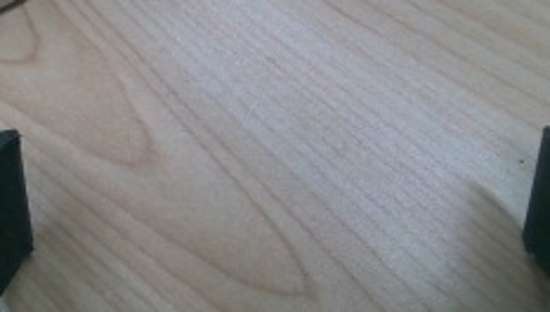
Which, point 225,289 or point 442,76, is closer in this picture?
point 225,289

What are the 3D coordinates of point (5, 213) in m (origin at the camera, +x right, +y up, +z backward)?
(-0.039, -0.008, -0.072)

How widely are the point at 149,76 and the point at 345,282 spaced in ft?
0.187

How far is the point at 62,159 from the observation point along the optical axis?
0.327 feet

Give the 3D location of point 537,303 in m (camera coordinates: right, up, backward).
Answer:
(0.046, -0.026, -0.098)

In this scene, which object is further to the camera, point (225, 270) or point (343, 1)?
point (343, 1)

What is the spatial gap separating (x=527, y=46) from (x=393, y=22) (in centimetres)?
3.0

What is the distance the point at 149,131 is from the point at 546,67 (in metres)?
0.087

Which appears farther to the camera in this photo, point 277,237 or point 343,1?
point 343,1

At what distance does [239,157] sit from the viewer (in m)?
0.103

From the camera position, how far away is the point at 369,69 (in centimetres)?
11.3

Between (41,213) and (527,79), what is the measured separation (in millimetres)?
105

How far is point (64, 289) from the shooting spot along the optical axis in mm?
91

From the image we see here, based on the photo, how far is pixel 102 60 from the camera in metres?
0.109

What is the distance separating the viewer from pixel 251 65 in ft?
0.365

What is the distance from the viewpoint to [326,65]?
0.370 ft

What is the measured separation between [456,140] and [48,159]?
83 millimetres

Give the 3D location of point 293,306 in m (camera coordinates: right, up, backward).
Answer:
(0.003, -0.026, -0.094)

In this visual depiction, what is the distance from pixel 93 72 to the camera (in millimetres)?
107

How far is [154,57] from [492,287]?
80 millimetres

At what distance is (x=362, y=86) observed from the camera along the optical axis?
0.366 ft
